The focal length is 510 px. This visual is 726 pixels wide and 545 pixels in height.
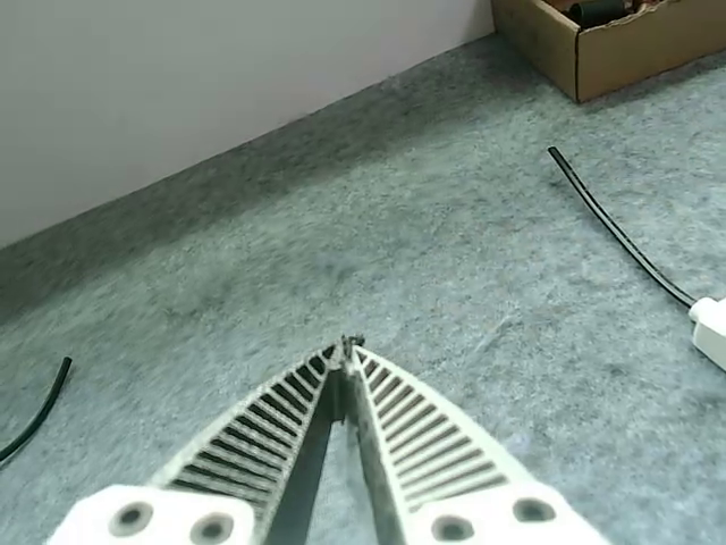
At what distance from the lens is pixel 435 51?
0.450 metres

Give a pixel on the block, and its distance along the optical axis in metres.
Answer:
(714, 329), 0.197 metres

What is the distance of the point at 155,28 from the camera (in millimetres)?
381

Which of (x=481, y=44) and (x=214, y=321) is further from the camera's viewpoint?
(x=481, y=44)

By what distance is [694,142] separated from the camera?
28.9 centimetres

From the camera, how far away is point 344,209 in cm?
34.6

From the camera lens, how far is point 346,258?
1.026 ft

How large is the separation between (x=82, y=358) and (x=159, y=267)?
0.255 feet

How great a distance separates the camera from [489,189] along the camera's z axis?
1.035 ft

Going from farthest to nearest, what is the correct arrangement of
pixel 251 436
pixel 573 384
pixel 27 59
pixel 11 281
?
pixel 11 281 > pixel 27 59 > pixel 573 384 > pixel 251 436

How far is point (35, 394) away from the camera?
316mm

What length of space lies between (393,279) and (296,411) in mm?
190

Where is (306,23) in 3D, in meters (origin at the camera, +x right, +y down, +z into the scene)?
(-0.045, -0.197, 0.406)

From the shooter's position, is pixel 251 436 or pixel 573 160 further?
pixel 573 160

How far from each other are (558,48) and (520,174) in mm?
99

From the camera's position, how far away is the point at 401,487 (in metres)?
0.079

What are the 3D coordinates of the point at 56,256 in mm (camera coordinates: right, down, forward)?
(-250, -14, 418)

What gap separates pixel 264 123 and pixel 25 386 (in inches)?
10.62
